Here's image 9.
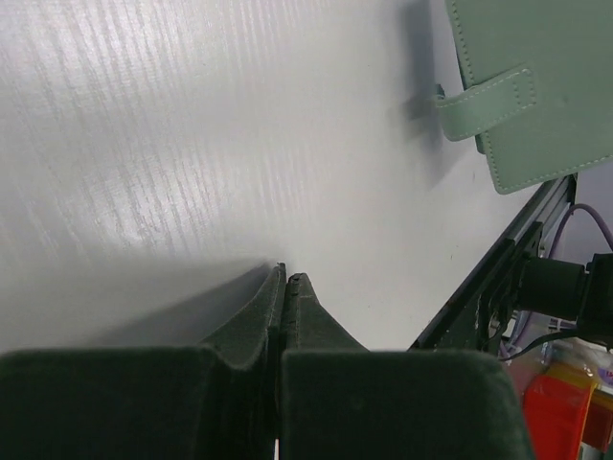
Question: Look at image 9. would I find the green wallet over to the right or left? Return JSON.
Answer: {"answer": "right"}

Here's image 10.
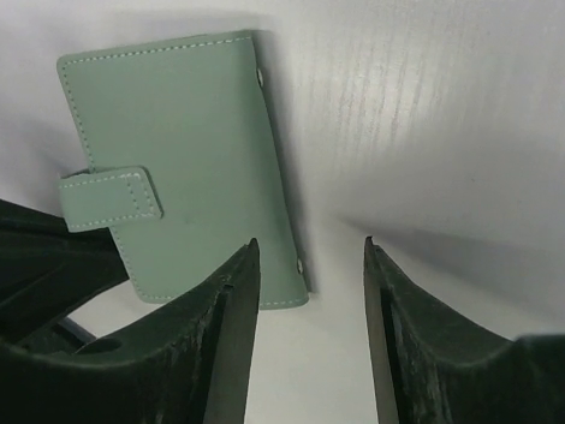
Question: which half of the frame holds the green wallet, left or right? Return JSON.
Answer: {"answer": "left"}

